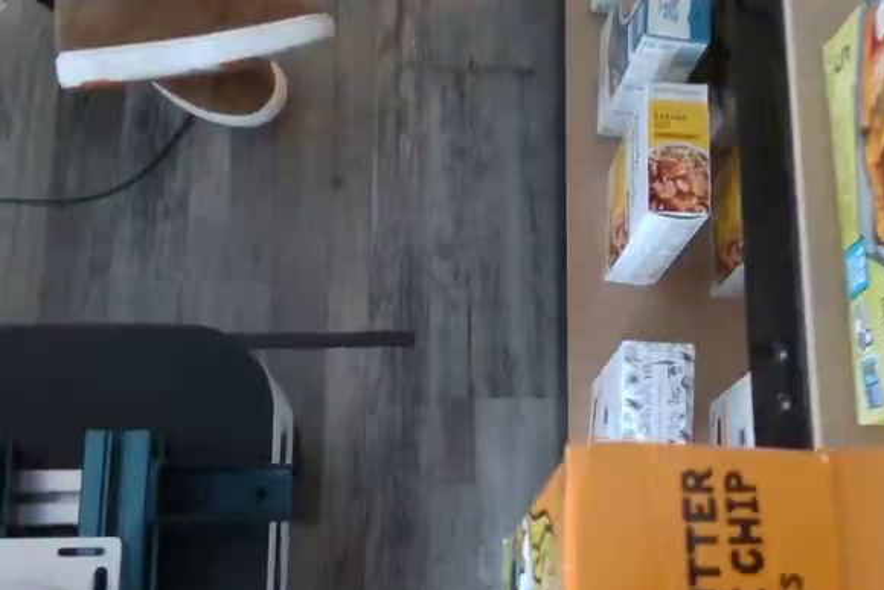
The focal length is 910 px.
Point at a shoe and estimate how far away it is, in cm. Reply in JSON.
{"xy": [113, 41], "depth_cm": 94.9}
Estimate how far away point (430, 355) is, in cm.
107.6
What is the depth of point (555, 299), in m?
1.10
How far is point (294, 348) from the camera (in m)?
1.07
